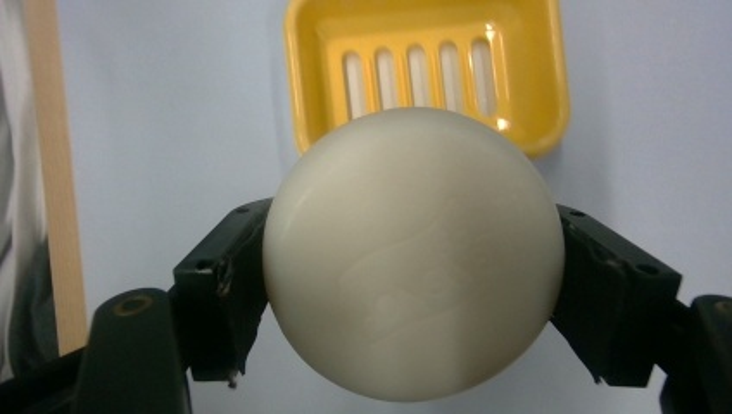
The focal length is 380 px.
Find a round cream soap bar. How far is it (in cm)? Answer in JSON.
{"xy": [415, 244], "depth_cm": 6.5}
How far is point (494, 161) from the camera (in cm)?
6.8
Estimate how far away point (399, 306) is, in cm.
6.6
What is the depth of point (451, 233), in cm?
6.5
